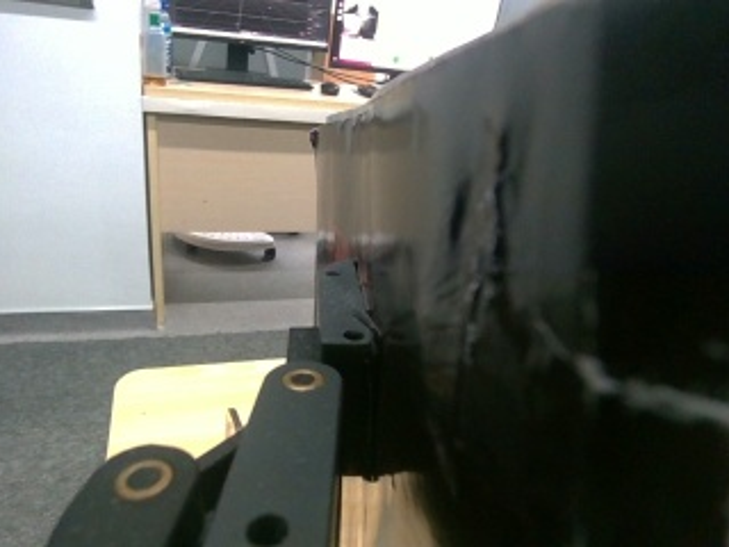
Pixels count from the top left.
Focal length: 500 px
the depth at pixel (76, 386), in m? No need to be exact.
It's 1.3m away.

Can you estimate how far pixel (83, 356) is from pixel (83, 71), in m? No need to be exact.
They're about 0.8m apart.

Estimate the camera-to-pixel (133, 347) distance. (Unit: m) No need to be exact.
About 1.5m from the camera.

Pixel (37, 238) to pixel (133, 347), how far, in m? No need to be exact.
Around 0.4m.

